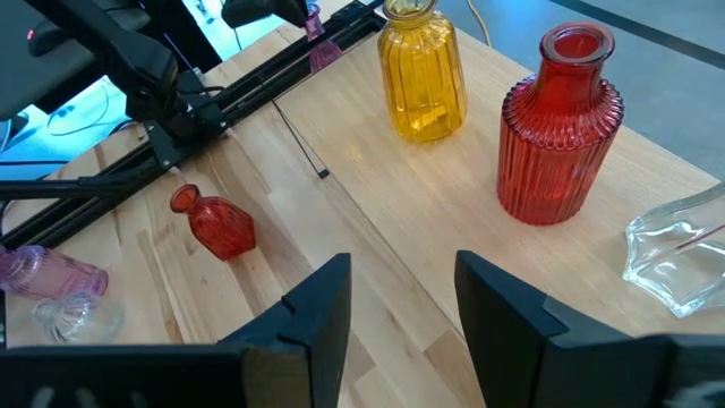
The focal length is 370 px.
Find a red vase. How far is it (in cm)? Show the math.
Location: (562, 112)
Endpoints: (507, 97), (609, 145)
Apparent size = √((609 − 507)² + (145 − 97)²) = 113 px
True size ≈ 5.9 cm
Depth = focal length × true size ÷ apparent size = 370 × 5.9 ÷ 113 = 19.3 cm
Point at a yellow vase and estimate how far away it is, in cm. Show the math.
Location: (416, 41)
Endpoints: (383, 74), (459, 61)
Apparent size = √((459 − 383)² + (74 − 61)²) = 77 px
True size ≈ 5.5 cm
Depth = focal length × true size ÷ apparent size = 370 × 5.5 ÷ 77 = 26.4 cm
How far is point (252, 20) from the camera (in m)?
0.37
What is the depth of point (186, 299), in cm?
47.0
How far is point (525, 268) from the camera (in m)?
0.24
